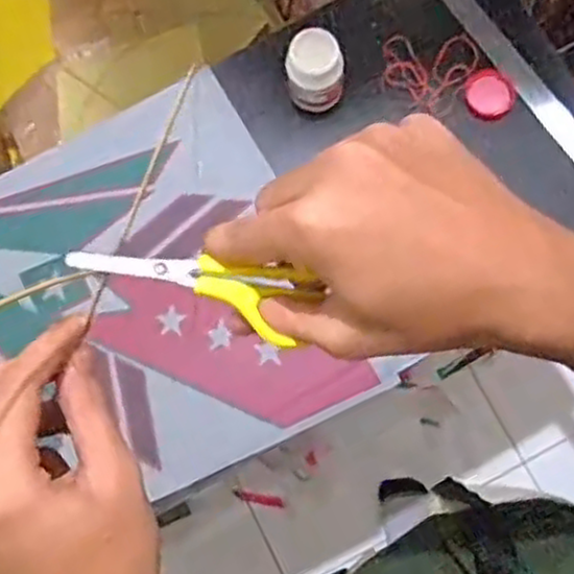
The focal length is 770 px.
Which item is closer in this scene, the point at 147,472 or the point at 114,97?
the point at 147,472

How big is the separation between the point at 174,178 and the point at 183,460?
0.986 ft

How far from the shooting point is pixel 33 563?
0.301 metres

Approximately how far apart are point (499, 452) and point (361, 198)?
130.3 cm

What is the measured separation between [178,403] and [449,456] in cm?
85.4

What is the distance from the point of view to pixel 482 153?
83.8 centimetres

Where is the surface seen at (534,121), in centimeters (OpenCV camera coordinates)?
(27.0, -18.0, 82.9)

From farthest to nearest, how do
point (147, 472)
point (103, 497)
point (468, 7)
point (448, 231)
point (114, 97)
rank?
1. point (114, 97)
2. point (468, 7)
3. point (147, 472)
4. point (103, 497)
5. point (448, 231)

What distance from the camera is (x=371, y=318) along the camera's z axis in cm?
29.6

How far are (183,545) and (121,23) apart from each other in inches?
44.44

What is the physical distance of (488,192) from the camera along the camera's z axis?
29.5 cm

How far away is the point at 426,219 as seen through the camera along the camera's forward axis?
281 millimetres

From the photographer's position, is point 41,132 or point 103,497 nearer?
point 103,497

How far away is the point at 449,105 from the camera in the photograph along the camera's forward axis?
0.829 meters

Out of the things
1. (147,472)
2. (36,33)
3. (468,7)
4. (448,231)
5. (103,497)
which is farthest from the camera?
(36,33)

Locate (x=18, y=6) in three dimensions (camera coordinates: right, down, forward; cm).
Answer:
(-61.6, -64.5, 183.3)

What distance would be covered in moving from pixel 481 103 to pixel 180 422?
0.469 m

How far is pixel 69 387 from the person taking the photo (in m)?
0.334

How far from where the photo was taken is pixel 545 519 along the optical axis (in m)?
0.505

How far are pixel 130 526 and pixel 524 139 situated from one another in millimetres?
655

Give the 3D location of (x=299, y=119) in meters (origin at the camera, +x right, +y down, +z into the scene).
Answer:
(0.014, -0.186, 0.863)

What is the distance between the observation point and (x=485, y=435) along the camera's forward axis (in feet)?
4.844
